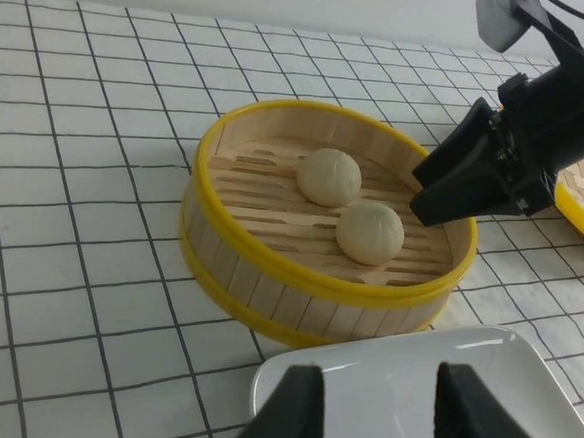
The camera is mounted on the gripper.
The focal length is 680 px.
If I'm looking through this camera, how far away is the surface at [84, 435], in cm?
37 cm
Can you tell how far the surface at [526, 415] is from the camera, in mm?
464 mm
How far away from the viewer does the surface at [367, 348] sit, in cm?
45 cm
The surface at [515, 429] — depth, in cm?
9 cm
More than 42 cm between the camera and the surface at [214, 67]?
Yep
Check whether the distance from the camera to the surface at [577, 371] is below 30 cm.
Nope
